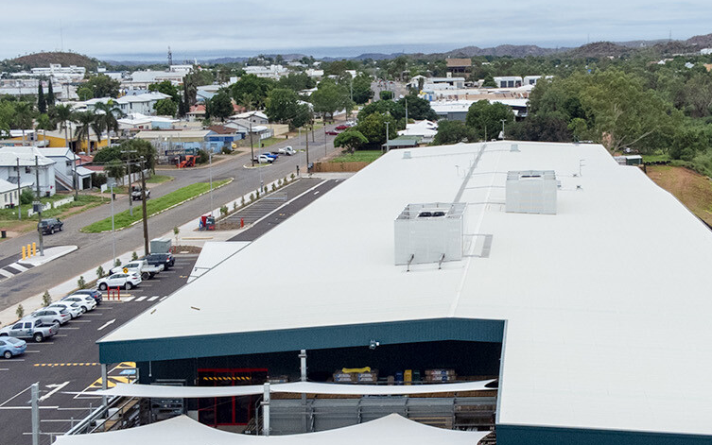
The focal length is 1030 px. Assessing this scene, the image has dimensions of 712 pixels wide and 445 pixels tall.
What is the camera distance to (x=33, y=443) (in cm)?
3440

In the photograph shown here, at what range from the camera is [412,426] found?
93.5 ft

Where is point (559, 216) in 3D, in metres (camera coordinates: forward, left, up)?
(50.11, -9.99, 0.28)

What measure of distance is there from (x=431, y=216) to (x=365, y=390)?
11.9 metres

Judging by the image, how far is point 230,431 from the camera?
33.4m

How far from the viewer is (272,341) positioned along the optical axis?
30770 mm

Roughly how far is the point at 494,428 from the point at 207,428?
8.89 m

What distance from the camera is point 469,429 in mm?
31175

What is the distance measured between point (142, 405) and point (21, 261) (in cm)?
4438

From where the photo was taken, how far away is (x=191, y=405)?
3518 cm

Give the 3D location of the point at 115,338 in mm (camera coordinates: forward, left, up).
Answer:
(31859, 7142, -3527)

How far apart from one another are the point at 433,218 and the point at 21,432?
17123mm

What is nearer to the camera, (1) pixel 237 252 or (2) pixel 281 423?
(2) pixel 281 423

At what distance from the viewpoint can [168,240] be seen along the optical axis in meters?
77.2

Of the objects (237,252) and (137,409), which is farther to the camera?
(237,252)

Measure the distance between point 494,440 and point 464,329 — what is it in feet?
14.2

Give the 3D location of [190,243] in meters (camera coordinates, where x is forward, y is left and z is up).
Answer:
(81.14, 12.53, -1.68)

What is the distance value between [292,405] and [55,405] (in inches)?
553

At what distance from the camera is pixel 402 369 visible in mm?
35092

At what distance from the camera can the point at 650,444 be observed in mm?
23009

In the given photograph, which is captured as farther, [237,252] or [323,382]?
[237,252]
